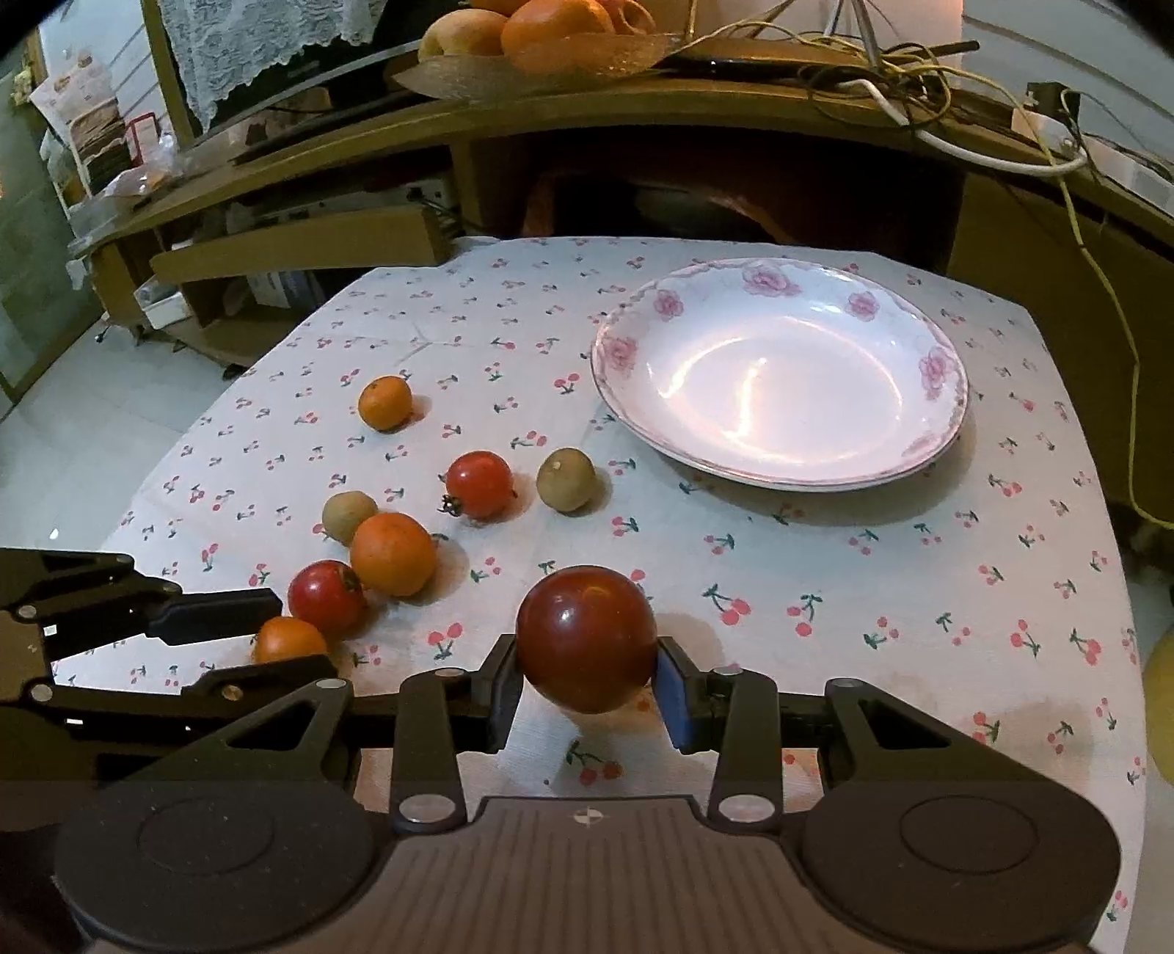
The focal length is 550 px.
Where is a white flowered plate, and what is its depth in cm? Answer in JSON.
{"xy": [779, 372], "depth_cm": 25.9}
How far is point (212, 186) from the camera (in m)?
0.462
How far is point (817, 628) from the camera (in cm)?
17.9
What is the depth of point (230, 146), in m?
0.751
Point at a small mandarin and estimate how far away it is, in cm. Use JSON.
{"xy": [383, 401], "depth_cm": 27.3}
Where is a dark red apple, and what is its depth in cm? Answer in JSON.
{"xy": [588, 638], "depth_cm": 12.2}
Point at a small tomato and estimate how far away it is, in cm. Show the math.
Location: (477, 483)
Edges: (475, 519), (483, 450)
Apparent size = √((483 − 475)² + (519 − 450)²) = 69 px
True size ≈ 2.9 cm
Distance = focal length × true size / apparent size = 550 × 2.9 / 69 = 23.1 cm
